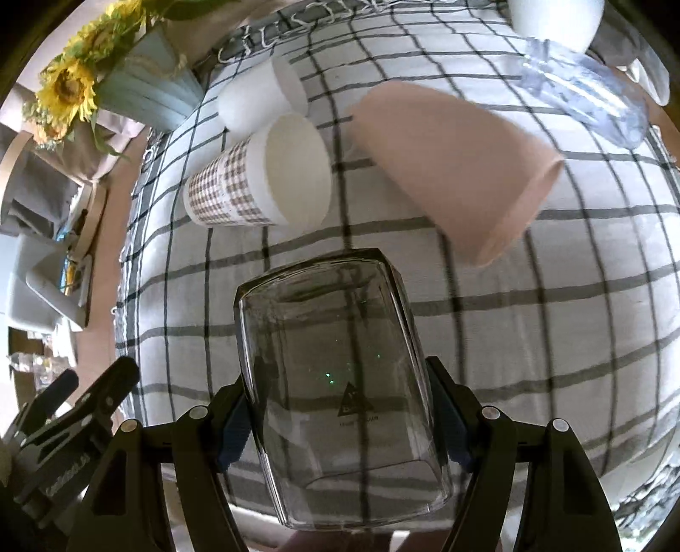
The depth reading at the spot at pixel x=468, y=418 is 6.8 centimeters.
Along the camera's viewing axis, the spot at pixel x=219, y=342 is 18.0 centimeters out.
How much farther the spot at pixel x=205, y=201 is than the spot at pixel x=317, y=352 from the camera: 6.1 centimeters.
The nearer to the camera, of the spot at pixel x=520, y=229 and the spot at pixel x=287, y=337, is the spot at pixel x=287, y=337.
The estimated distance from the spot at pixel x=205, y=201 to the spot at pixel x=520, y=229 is 19.7 centimeters.
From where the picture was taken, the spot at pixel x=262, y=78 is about 14.2 centimeters away.
